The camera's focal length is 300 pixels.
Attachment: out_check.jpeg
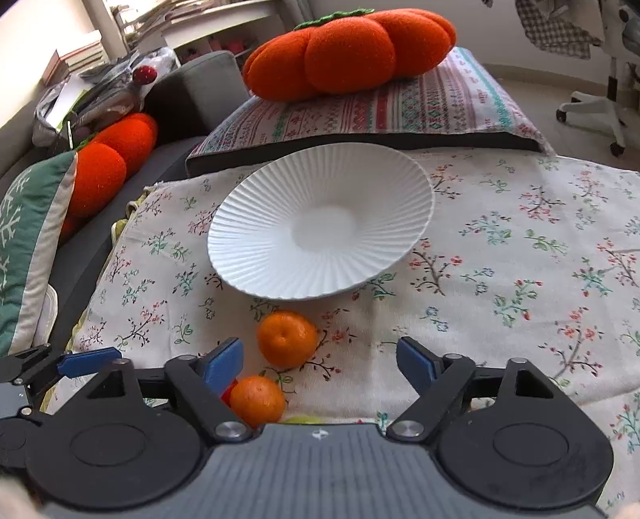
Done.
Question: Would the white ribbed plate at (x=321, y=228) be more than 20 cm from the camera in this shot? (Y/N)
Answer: Y

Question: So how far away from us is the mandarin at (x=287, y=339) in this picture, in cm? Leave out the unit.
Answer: 19.3

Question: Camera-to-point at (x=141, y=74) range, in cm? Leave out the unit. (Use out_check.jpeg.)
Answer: 44.2

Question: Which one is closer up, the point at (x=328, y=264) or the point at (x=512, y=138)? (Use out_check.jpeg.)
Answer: point at (x=328, y=264)

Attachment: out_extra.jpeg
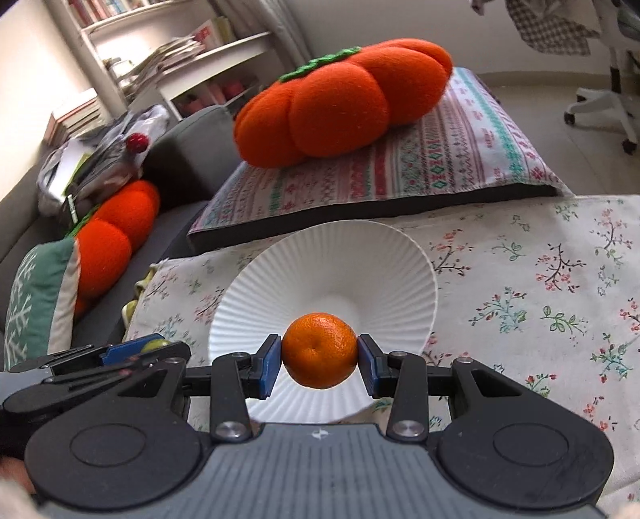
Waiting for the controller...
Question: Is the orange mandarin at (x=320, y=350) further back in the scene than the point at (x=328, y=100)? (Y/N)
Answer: N

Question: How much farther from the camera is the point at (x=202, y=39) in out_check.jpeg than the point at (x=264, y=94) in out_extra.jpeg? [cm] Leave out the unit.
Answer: 81.8

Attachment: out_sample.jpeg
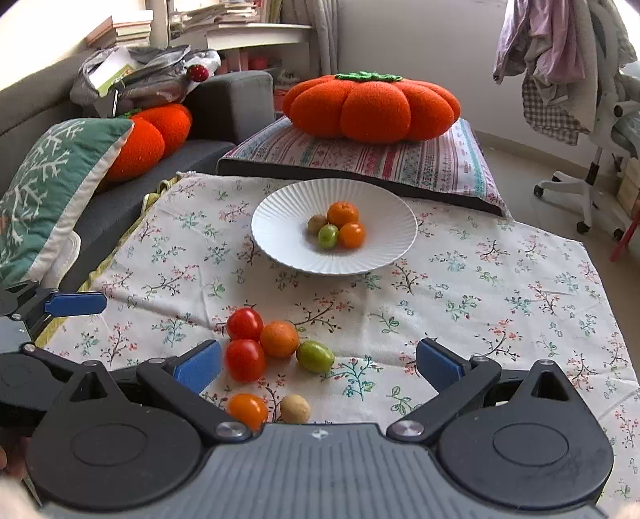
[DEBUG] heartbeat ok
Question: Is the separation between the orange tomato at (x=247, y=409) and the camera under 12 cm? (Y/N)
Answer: N

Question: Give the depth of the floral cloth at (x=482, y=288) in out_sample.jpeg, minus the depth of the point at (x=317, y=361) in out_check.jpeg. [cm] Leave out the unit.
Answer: 12.9

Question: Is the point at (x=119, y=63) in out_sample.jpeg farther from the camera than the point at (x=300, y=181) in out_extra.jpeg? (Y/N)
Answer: Y

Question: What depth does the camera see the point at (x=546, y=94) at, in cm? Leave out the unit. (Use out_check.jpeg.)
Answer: 111.3

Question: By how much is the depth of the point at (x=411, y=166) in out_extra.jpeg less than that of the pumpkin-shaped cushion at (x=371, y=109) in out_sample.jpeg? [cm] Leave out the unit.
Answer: 12.4

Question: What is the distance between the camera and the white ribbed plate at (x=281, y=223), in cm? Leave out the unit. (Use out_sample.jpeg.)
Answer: 40.0

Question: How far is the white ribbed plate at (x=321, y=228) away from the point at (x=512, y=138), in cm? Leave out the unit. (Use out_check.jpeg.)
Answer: 26.2

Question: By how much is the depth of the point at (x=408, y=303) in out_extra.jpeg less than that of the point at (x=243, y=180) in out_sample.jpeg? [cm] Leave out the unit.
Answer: 28.8

